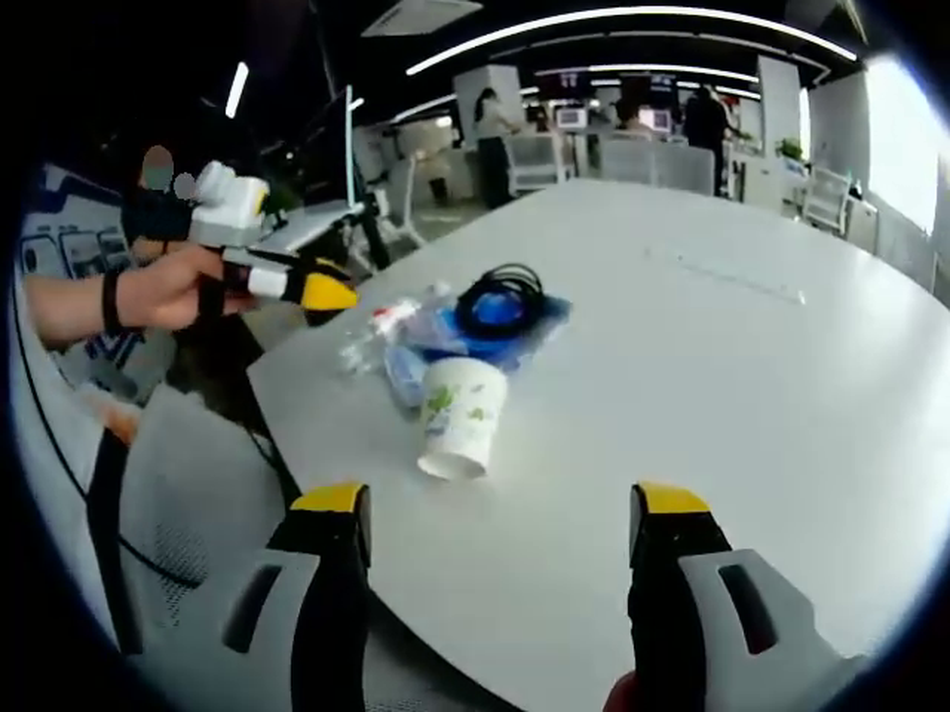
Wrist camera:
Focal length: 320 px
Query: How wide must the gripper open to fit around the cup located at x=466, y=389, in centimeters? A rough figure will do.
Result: It's about 6 cm across.
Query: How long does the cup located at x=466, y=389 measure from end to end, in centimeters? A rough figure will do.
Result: It comes to about 10 cm.
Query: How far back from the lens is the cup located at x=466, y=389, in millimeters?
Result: Around 236 mm.
